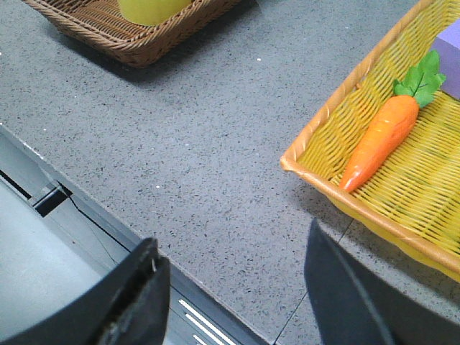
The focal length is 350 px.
(1) Distance and direction, both horizontal and vertical, from the gripper's aim to the brown woven basket located at [136, 48] (cm)? Positive means right and up.
Solution: -11.0, +5.2
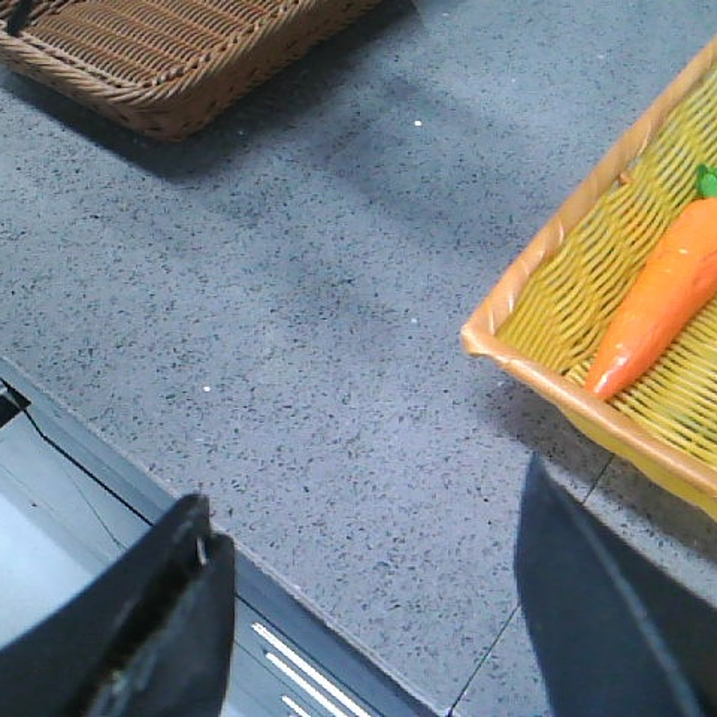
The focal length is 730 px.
(2) Distance and direction, both horizontal and vertical, from the gripper's aim to the brown woven basket located at [212, 53] (cm)? Positive means right and up.
Solution: -8.9, +7.7
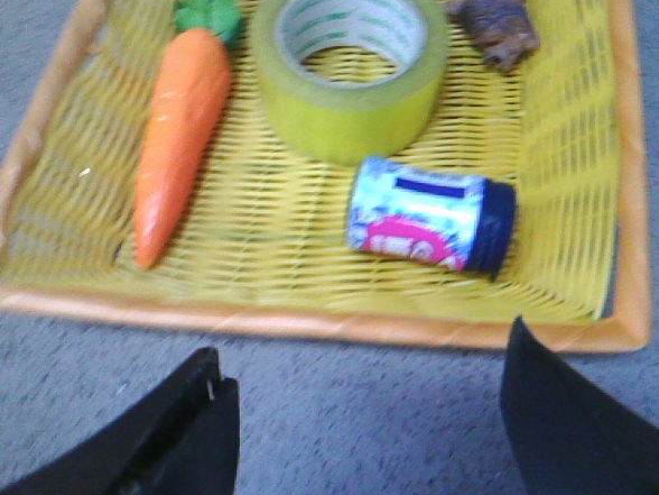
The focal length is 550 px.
(3) Distance and direction, both horizontal and vertical, from the gripper's aim to the toy carrot located at [193, 83] (cm)? Count right and up as positive.
Solution: -9.6, +4.0
